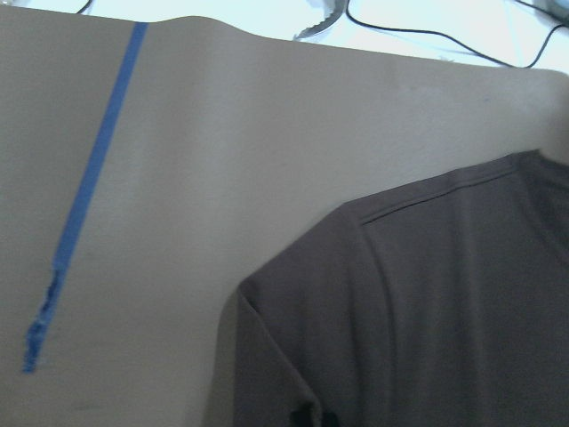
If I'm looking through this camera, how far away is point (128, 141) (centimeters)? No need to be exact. It's roughly 28 centimeters from the lens.
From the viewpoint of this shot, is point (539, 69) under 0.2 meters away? No
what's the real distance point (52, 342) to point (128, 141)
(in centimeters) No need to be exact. Just about 13 centimeters.
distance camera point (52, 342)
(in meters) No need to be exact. About 0.22 meters.
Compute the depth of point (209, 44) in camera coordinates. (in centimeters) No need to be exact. It's about 32 centimeters away.
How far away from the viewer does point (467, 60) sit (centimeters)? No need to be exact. Approximately 50 centimeters.
